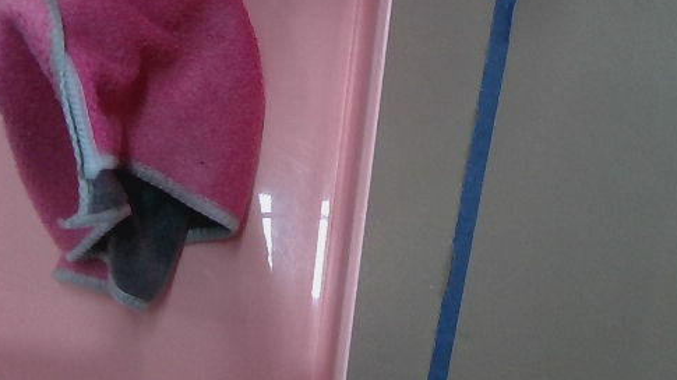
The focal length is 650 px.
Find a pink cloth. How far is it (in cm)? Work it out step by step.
Pixel: (112, 53)
Edge pixels: (19, 165), (249, 20)
Size in pixels = √((249 - 19)² + (165 - 20)²) = 272 px
True size ≈ 11.7 cm
Depth = focal length · true size / size in pixels = 650 · 11.7 / 272 = 28.0 cm
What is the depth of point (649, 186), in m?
0.329
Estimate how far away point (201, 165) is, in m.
0.302
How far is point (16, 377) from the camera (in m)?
0.345
